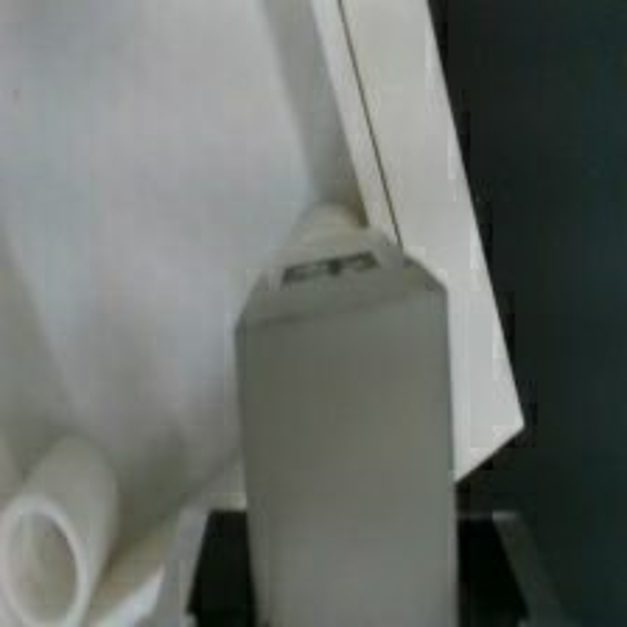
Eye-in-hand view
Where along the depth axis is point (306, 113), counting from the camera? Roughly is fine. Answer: 154 millimetres
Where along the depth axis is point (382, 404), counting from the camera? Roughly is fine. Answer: 65 millimetres
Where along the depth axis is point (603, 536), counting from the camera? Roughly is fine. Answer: 179 millimetres
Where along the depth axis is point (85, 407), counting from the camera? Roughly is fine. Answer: 177 millimetres
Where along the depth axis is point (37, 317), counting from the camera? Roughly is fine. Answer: 171 millimetres
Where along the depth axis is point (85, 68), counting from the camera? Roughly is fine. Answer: 155 millimetres
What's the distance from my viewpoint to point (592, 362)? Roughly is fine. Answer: 167 millimetres
